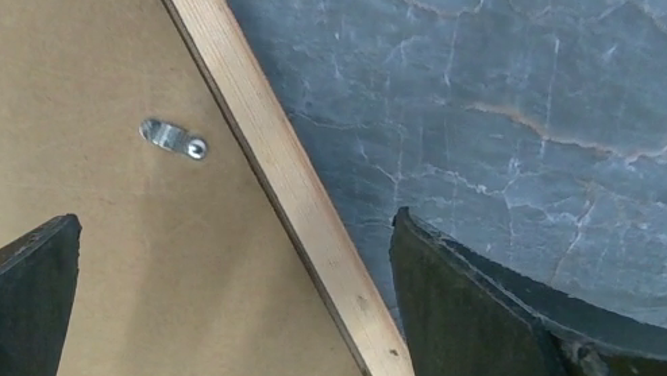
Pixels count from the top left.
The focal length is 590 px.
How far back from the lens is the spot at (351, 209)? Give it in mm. About 213mm from the camera.
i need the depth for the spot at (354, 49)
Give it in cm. I'd say 20.8cm.
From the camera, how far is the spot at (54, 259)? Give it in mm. Approximately 120mm.
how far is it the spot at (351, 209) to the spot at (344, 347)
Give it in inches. Just about 1.9in.
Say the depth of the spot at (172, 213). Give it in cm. Its depth is about 19.6cm.
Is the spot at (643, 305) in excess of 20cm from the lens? yes
